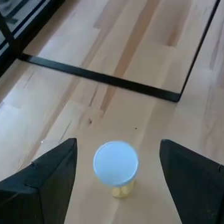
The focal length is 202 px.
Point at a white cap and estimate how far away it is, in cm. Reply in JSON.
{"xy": [115, 167], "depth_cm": 11.5}
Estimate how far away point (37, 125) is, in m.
0.204
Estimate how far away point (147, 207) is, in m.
0.157
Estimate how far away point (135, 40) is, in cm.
25.3
